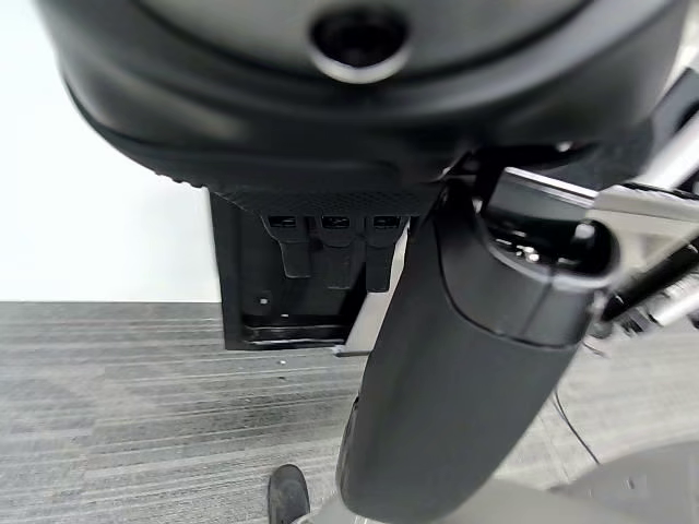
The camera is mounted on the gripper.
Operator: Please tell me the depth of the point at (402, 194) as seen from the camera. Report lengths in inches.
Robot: 3.1 inches or so.
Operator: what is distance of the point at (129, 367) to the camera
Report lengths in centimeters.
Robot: Approximately 60.7 centimeters.
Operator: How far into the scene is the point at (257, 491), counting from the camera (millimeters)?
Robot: The depth is 555 millimeters.
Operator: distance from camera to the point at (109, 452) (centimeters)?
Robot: Looks like 52.9 centimeters.
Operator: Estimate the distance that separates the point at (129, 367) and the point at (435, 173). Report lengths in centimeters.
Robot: It comes to 72.6 centimeters.
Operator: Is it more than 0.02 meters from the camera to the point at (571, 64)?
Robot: yes
